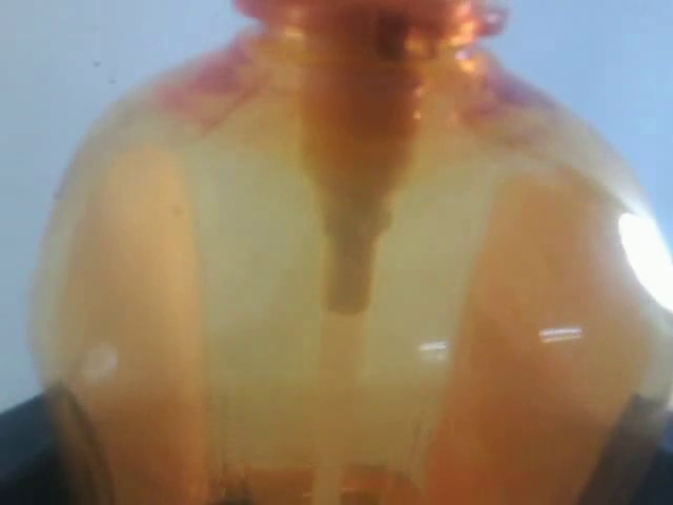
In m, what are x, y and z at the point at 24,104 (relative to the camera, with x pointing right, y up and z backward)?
(-0.235, 0.095, -0.398)

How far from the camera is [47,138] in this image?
0.409 m

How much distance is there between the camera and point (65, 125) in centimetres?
41.0

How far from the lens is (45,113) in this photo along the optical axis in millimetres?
403

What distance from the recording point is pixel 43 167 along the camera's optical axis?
0.415m

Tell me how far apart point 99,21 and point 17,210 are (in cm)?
16.3

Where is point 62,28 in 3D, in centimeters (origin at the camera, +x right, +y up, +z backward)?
(-20.3, 15.0, -39.1)

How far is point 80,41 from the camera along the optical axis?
396 mm

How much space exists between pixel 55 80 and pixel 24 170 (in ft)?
0.247

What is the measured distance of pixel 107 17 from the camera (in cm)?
39.7

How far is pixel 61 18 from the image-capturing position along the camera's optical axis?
1.274 feet

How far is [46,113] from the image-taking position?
404 mm

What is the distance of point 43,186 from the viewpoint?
1.372 ft

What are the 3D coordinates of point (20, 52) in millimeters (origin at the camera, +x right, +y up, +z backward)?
(-232, 131, -386)
